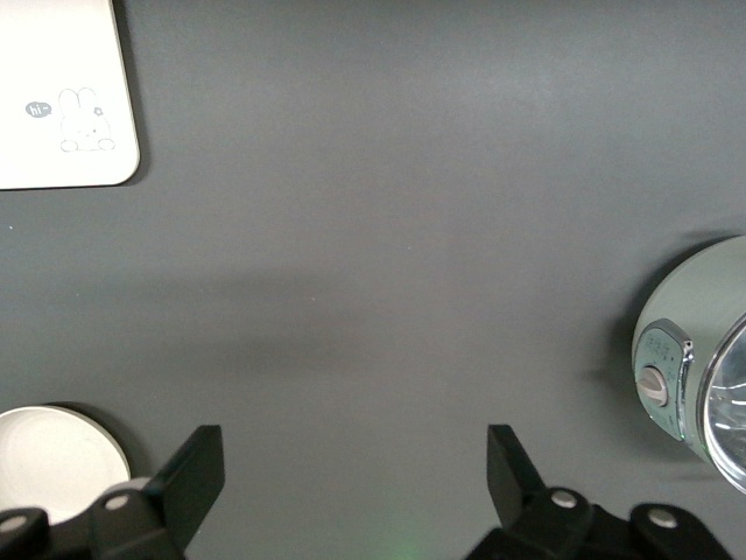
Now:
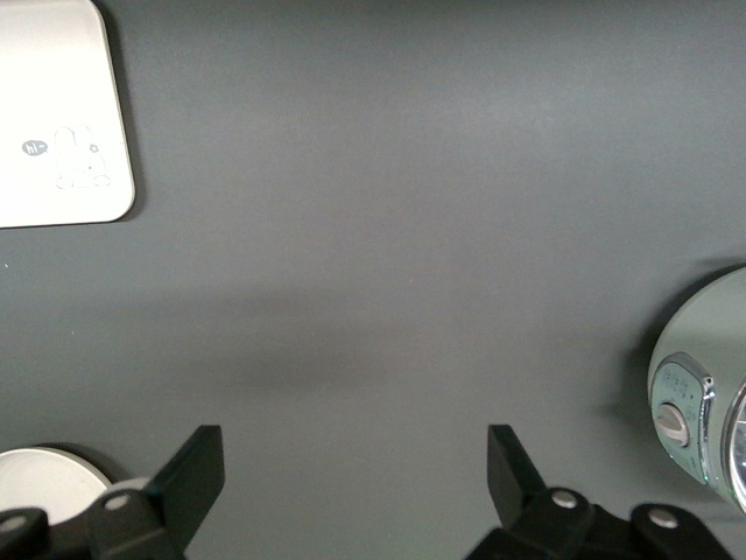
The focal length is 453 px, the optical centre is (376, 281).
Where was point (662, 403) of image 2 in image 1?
[645, 366]
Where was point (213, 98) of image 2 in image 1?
[218, 63]
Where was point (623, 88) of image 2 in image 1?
[619, 62]
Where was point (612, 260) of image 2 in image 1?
[603, 231]
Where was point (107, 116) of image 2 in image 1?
[112, 78]
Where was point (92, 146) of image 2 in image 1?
[97, 109]
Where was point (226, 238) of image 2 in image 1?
[230, 203]
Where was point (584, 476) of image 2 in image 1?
[569, 438]
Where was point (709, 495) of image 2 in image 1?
[685, 452]
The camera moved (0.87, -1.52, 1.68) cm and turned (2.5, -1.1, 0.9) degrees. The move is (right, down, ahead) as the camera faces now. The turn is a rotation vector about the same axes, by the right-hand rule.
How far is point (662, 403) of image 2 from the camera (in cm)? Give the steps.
Same point in image 1: (645, 366)
Lens distortion: small
Corrected for the turn = (645, 366) rotated by (-2.5, 1.1, -0.9) degrees = (661, 383)
Disparity in y = 383 - 403 = -20 px
Pixels from centre = 383 - 281 = 102 px
Depth = (focal length * move down - pixels from centre * move ahead) / disparity = (453 * (-1.52) - 102 * 1.68) / (-20) = (-688.56 - 171.36) / (-20) = -859.92 / (-20) = 43.0 cm
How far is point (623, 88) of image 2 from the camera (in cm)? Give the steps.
Same point in image 1: (619, 62)
Lens distortion: small
Corrected for the turn = (619, 62) rotated by (-2.5, 1.1, -0.9) degrees = (622, 80)
Disparity in y = 80 - 88 = -8 px, too small to triangulate
Estimated depth ~ 43.3 cm
